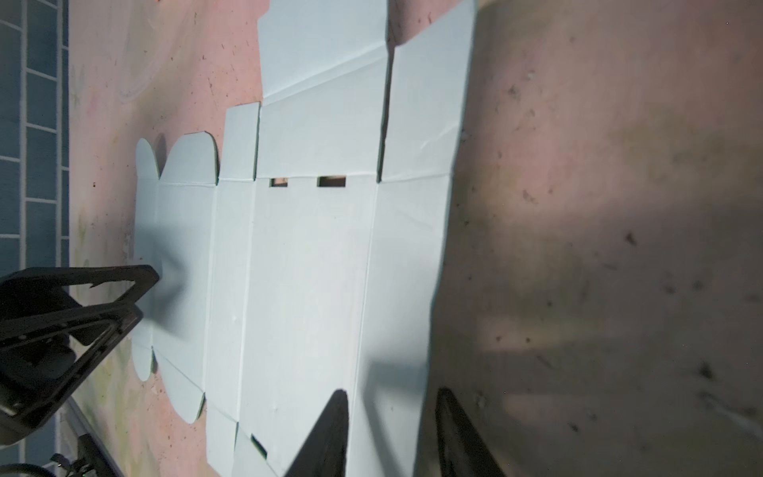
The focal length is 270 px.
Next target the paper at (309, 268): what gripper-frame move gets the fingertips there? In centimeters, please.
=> 3.7cm to the left, 1.9cm up and 5.4cm forward.
